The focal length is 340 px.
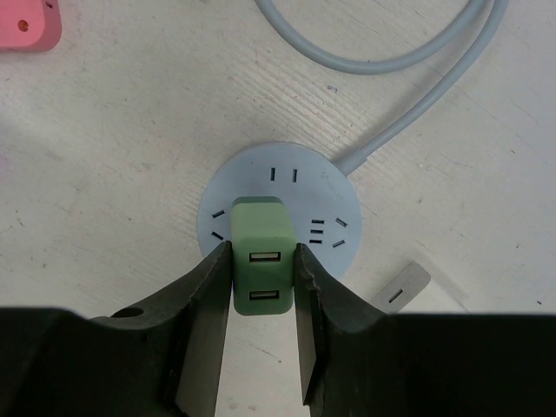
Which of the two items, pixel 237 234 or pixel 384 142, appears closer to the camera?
pixel 237 234

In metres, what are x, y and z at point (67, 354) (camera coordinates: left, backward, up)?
(0.022, -0.035, -0.015)

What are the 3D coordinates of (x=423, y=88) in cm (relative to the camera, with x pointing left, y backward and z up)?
(-9.3, -21.5, 8.0)

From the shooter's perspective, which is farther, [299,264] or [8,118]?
[8,118]

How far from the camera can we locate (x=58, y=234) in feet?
0.766

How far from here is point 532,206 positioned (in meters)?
0.237

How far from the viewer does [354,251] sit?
211 millimetres

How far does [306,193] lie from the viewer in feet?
0.660

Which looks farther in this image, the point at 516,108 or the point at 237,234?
the point at 516,108

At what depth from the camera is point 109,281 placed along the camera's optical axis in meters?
0.243

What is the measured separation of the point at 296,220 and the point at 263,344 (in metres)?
0.112

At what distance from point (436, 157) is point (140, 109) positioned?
19.6 centimetres

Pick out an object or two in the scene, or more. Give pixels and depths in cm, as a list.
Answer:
- green rectangular plastic plug (259, 228): 13.9 cm

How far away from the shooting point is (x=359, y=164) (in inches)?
8.29

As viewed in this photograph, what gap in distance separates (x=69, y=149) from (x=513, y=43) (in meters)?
0.290

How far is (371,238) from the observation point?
0.786ft

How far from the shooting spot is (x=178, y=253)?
0.784 feet

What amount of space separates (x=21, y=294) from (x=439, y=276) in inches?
12.01
